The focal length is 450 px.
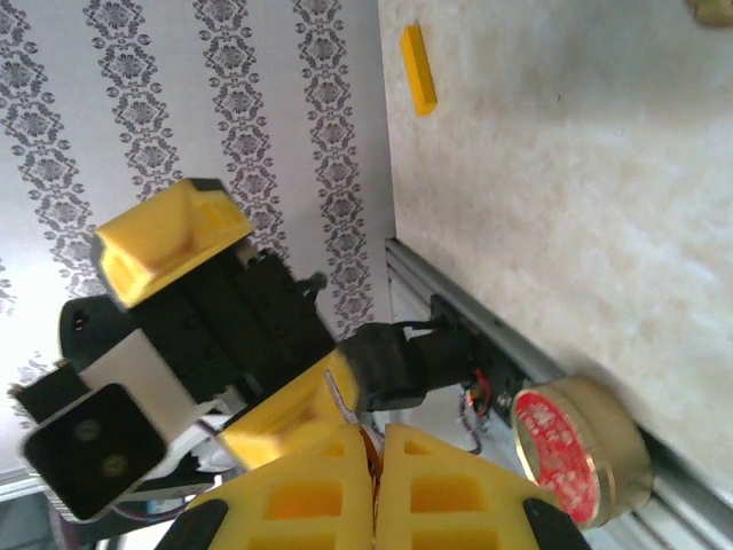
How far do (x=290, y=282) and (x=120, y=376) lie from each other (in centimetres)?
8.2

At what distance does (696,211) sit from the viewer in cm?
21.8

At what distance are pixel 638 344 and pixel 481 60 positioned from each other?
25.8 centimetres

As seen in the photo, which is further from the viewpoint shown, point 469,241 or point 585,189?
point 469,241

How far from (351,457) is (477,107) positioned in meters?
0.39

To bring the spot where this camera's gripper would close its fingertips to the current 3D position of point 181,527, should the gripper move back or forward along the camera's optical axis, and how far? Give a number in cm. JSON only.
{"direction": "back", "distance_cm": 3.6}

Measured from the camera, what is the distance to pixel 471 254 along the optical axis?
470mm

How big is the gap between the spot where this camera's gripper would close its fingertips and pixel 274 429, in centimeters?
6.8

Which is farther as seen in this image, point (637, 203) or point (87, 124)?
point (87, 124)

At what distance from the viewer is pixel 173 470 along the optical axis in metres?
0.47

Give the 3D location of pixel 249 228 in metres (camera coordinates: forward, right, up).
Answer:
(0.174, -0.045, 0.020)

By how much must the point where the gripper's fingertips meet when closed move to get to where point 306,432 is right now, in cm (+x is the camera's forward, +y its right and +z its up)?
(4.8, -2.0, -1.3)

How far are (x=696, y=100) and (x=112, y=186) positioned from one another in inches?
26.78

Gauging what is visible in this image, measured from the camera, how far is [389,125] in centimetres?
64.2

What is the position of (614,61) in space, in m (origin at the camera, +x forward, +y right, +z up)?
(0.248, 0.138, 0.121)

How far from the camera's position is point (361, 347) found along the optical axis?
0.46 m

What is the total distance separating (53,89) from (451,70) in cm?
52.1

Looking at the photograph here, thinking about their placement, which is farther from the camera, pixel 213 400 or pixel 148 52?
pixel 148 52

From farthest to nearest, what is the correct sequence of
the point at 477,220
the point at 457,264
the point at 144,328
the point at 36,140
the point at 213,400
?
the point at 36,140
the point at 457,264
the point at 477,220
the point at 213,400
the point at 144,328

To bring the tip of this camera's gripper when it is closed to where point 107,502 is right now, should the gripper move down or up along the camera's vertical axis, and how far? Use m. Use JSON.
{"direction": "down", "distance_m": 0.050}

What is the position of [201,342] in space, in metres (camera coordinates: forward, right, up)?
(0.197, -0.073, -0.027)

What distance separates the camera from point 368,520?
6.1 centimetres

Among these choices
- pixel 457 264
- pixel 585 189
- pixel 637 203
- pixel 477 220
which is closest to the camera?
pixel 637 203

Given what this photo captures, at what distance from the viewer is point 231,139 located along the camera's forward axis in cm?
66.5

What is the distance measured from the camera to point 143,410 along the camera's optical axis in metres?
0.19

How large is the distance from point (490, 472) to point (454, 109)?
0.43 meters

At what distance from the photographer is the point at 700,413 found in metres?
0.24
